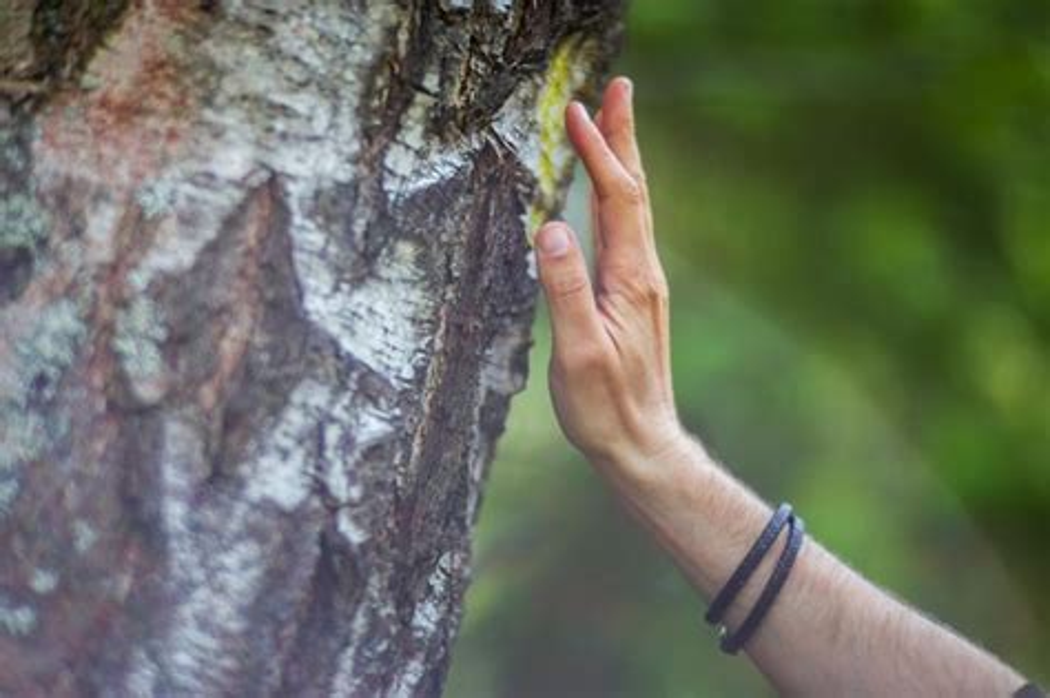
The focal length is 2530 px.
<question>Actual length of the black bracelet at [769, 588], please.</question>
<answer>Approx. 66 millimeters.</answer>
<question>Work out how far the black bracelet at [769, 588] is from the camera's viewpoint.</question>
<answer>Approx. 1119 millimeters.</answer>
